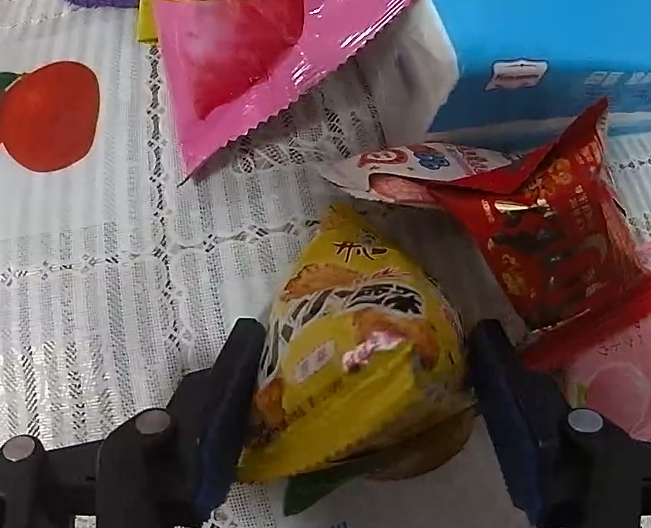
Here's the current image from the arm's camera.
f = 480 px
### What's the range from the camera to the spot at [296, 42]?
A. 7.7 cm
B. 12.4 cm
B

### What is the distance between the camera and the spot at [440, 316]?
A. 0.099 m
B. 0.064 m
A

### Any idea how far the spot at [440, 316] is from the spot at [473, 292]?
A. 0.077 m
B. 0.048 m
B

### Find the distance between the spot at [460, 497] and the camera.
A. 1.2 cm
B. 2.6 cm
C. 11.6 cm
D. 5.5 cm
C

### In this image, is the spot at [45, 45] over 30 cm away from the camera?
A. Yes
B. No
B

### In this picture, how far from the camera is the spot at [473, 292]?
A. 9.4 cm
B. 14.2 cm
B

